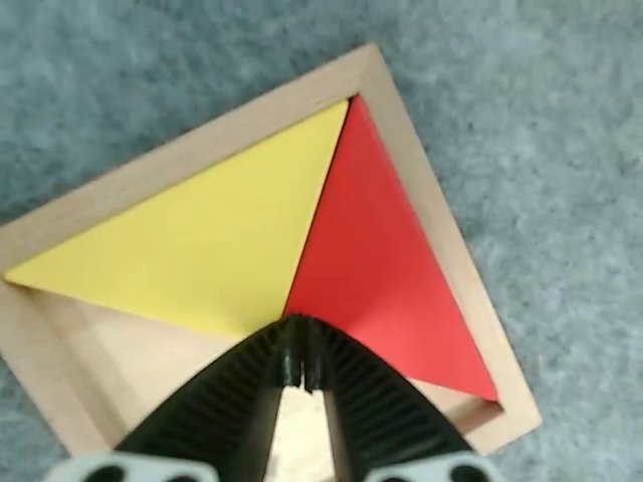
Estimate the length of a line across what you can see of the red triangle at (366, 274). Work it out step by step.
Real size ≈ 4.3 cm
Endpoints: (287, 311), (429, 246)
Size in pixels = √((429 - 287)² + (311 - 246)²) = 156 px
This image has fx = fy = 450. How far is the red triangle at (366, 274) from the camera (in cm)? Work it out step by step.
Distance from the camera = focal length · real size / size in pixels = 450 · 4.3 / 156 = 12.4 cm
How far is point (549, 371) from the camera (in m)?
0.145
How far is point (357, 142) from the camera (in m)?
0.118
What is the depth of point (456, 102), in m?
0.130
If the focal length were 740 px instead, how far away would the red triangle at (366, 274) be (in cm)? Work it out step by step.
Distance from the camera = focal length · real size / size in pixels = 740 · 4.3 / 156 = 20.4 cm
